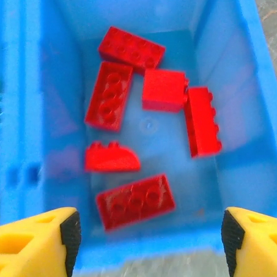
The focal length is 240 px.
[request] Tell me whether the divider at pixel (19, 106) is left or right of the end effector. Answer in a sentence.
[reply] Horizontally, the divider at pixel (19, 106) is offset from the gripper to the left.
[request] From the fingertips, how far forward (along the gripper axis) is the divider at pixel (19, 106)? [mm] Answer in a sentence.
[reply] Measured along the approach axis, the fingertips are short of the divider at pixel (19, 106) by 59 millimetres.
